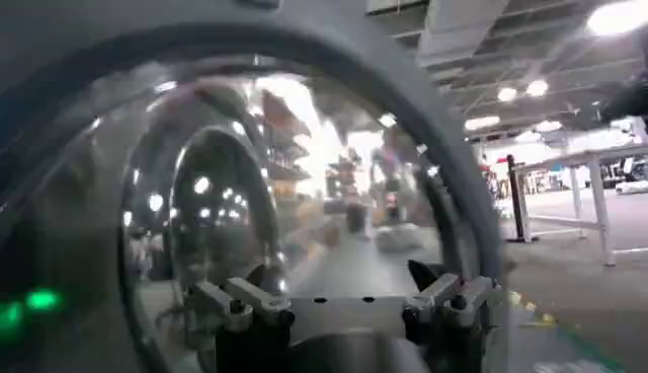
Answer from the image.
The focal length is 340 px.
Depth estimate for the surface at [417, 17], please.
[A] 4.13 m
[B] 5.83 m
[B] 5.83 m
